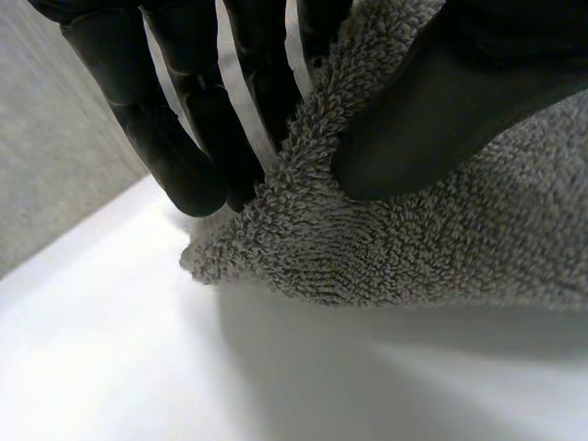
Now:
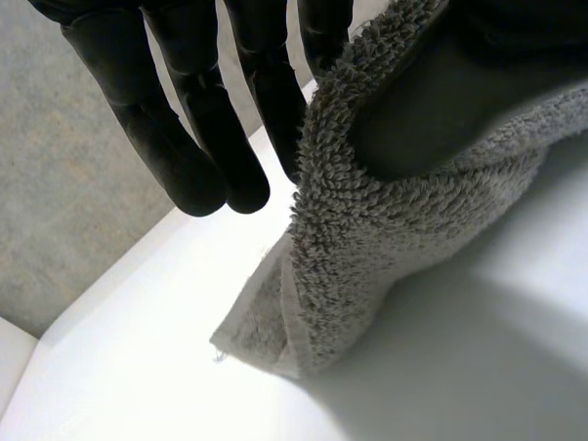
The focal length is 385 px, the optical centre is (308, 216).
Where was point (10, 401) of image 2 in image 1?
out of view
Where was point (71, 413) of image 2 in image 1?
out of view
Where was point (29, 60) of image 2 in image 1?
out of view
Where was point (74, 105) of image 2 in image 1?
out of view
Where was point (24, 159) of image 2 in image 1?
out of view
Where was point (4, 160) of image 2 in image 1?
out of view
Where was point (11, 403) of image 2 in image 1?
out of view
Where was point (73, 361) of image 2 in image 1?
out of view
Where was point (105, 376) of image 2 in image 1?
out of view
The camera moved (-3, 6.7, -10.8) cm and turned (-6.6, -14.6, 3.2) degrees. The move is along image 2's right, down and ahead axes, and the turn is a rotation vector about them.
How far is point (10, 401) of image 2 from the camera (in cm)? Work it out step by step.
Same point in image 1: out of view, so can't triangulate
Depth by eye ≈ 49.4 cm
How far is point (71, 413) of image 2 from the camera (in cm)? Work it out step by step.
Same point in image 1: out of view, so can't triangulate
Depth by eye ≈ 33.1 cm
